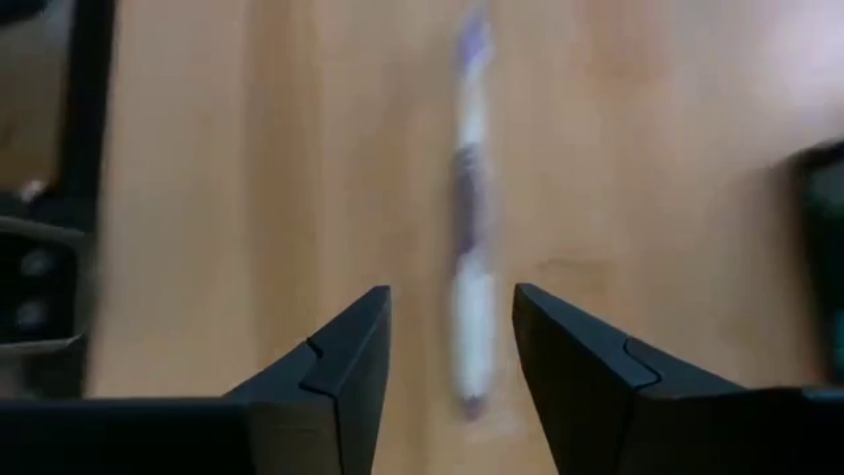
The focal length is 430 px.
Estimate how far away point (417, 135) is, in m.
0.205
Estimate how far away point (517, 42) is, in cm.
21.9
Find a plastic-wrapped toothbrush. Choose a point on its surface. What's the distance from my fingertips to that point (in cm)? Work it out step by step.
Where the fingertips would meet: at (461, 306), depth ≈ 10.9 cm
Plastic-wrapped toothbrush: at (472, 285), depth ≈ 19.1 cm
Forward = object depth − fingertip depth = 19.1 − 10.9 = 8.2 cm
Right of the fingertips ≈ 1.3 cm
Down from the fingertips ≈ 0.5 cm
Total distance = √(forward² + right² + down²) = √(8.2² + 1.3² + 0.5²) = 8.3 cm
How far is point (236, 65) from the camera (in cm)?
20.7
